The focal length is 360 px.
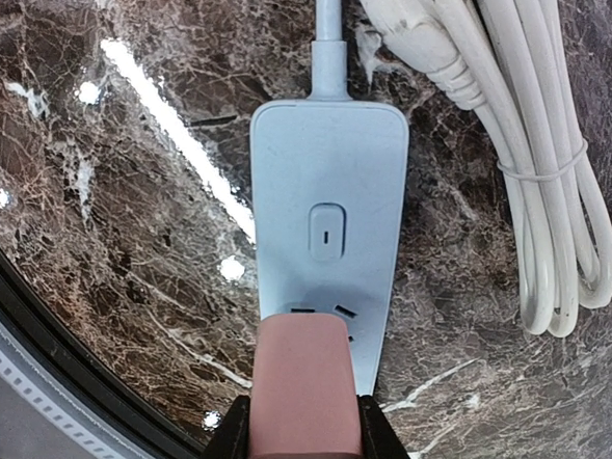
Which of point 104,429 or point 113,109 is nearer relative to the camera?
point 113,109

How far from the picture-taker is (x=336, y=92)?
91 mm

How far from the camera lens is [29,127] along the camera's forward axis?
12.0 centimetres

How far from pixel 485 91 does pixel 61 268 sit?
0.191 meters

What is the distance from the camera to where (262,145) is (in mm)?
95

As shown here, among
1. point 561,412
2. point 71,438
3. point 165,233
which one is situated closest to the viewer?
point 165,233

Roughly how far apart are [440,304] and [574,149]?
0.088 m

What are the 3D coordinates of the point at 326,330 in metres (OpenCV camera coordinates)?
(0.006, 0.029, 0.098)

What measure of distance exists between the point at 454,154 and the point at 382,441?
9.8cm

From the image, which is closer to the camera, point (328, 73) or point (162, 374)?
point (328, 73)

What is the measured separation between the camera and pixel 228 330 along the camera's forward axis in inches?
6.24

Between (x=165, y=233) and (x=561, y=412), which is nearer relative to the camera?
(x=165, y=233)

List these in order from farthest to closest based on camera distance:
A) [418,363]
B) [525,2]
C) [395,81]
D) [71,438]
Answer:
[71,438], [418,363], [395,81], [525,2]

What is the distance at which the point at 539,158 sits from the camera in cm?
8.7

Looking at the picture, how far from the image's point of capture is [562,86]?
0.079m

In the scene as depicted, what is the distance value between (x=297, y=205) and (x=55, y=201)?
116 mm

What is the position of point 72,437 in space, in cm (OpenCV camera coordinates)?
(-19.6, 17.5, 21.9)

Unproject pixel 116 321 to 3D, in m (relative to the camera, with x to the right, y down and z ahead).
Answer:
(-0.097, 0.047, 0.161)

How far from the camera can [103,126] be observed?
0.393 ft

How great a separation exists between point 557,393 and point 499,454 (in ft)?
0.242

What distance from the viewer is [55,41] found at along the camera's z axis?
0.343 ft

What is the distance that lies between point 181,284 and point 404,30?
129 millimetres

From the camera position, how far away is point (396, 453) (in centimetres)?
6.4
